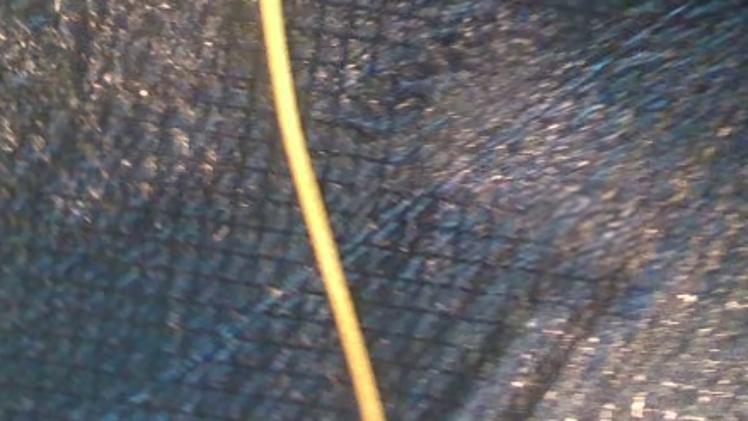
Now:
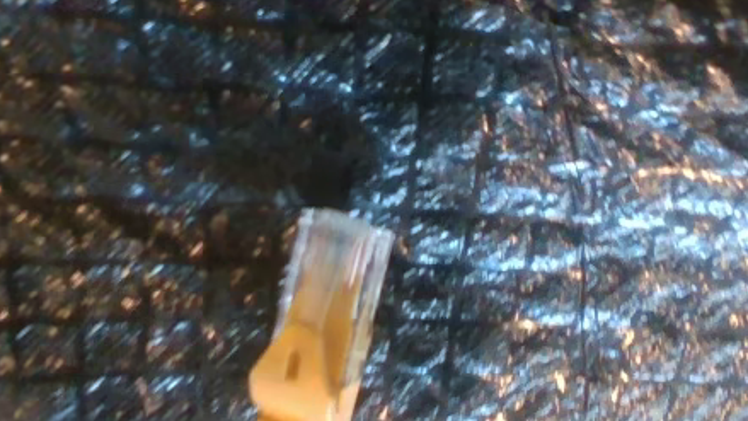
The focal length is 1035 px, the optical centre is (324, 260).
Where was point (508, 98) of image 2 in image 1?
out of view
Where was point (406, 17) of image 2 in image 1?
out of view
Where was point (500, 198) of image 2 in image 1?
out of view
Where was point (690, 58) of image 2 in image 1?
out of view
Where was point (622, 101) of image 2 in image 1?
out of view
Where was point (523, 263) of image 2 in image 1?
out of view
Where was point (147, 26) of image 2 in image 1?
out of view
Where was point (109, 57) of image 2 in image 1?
out of view
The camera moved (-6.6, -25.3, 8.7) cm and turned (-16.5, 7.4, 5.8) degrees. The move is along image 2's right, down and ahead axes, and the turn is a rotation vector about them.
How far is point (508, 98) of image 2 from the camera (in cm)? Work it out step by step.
Same point in image 1: out of view, so can't triangulate
Depth by eye ≈ 14.0 cm
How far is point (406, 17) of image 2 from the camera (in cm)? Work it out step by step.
Same point in image 1: out of view, so can't triangulate
Depth by eye ≈ 13.4 cm
